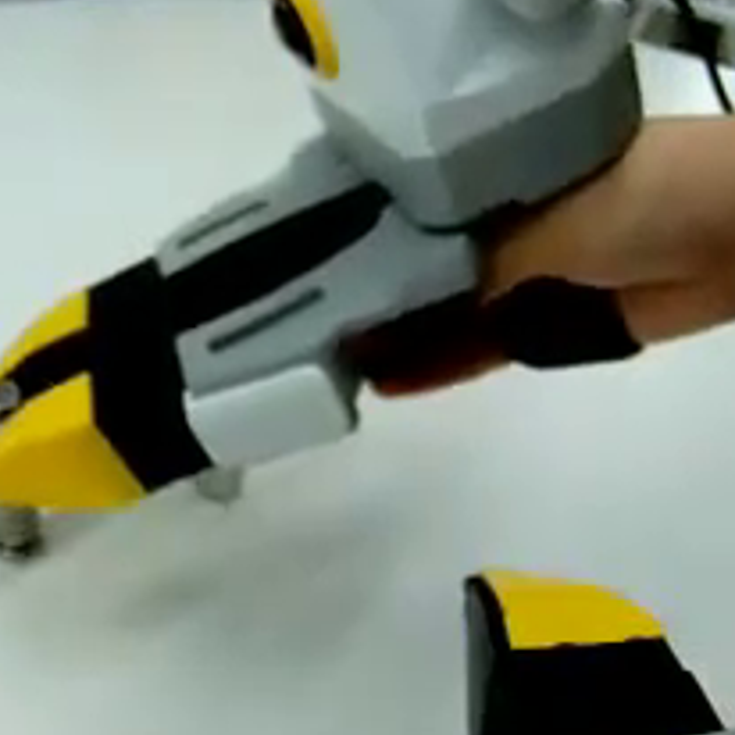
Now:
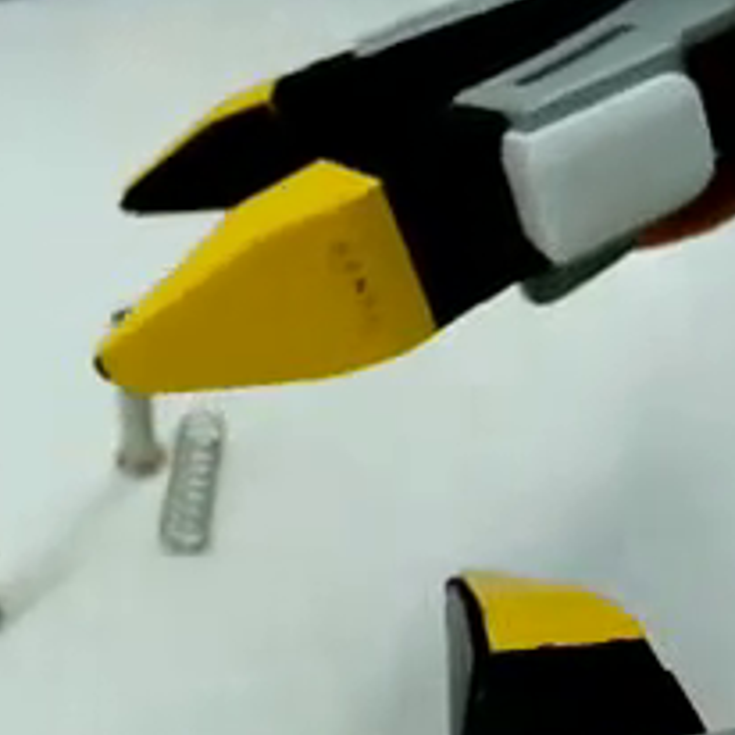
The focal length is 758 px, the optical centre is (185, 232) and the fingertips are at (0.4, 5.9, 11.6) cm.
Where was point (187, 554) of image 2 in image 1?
[216, 505]
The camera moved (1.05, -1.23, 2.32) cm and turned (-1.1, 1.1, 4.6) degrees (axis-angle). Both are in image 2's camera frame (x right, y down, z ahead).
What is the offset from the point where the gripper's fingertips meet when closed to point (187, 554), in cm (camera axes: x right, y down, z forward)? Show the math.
Match in image 1: (216, 505)
Lens distortion: too large to triangulate
Estimated depth ≈ 21.0 cm
Right of the camera ≈ 0.0 cm
Down from the camera ≈ 9.5 cm
Offset = (right, down, depth) − fingertips = (0.0, 9.5, 21.0) − (0.4, 5.9, 11.6) = (-0.4, 3.6, 9.4) cm
Would closing now pinch that exact spot? no
